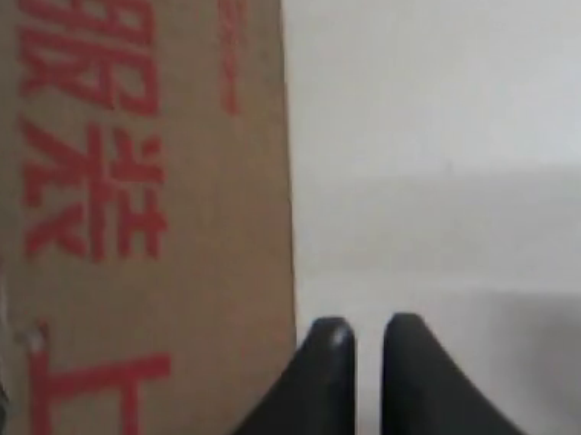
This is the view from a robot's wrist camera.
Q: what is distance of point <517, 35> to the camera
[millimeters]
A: around 179mm
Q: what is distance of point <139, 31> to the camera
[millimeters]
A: around 180mm
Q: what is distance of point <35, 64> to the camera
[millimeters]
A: around 158mm
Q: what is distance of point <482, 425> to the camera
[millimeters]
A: around 82mm
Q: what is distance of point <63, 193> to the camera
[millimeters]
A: around 160mm
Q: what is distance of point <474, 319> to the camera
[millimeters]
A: around 186mm
